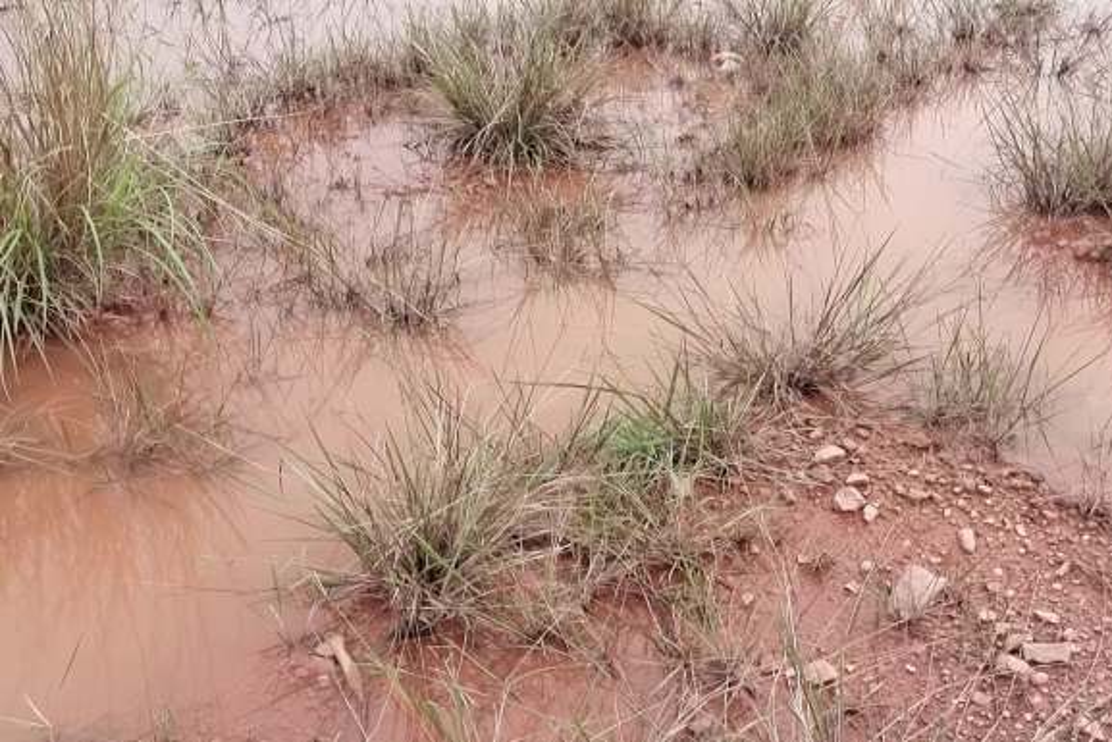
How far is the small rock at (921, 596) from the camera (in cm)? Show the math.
Endpoints: (931, 569), (895, 617)
Actual span ≈ 12.1 cm
Apparent span = sqrt((931 - 895)^2 + (617 - 569)^2) = 60 px
Focal length ≈ 1170 px
Depth = focal length * actual span / apparent span = 1170 * 12.1 / 60 = 235.9 cm
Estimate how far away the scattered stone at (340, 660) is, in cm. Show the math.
Endpoints: (315, 644), (363, 695)
Actual span ≈ 13.1 cm
Apparent span = sqrt((363 - 315)^2 + (695 - 644)^2) = 70 px
Depth = focal length * actual span / apparent span = 1170 * 13.1 / 70 = 219.0 cm
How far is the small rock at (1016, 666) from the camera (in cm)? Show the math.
Endpoints: (993, 662), (1034, 671)
Actual span ≈ 8.1 cm
Apparent span = sqrt((1034 - 993)^2 + (671 - 662)^2) = 42 px
Depth = focal length * actual span / apparent span = 1170 * 8.1 / 42 = 225.6 cm
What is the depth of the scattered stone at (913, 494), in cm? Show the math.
Endpoints: (892, 491), (933, 497)
Actual span ≈ 9.4 cm
Apparent span = sqrt((933 - 892)^2 + (497 - 491)^2) = 41 px
Depth = focal length * actual span / apparent span = 1170 * 9.4 / 41 = 268.2 cm
